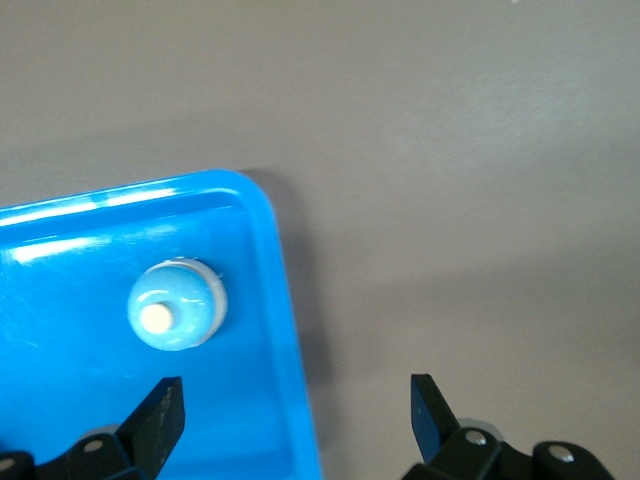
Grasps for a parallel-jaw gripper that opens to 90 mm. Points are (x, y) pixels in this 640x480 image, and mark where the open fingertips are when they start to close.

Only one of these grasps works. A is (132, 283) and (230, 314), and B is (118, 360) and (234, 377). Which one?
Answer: A

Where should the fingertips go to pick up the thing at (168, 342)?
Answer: [[149, 252], [217, 352]]

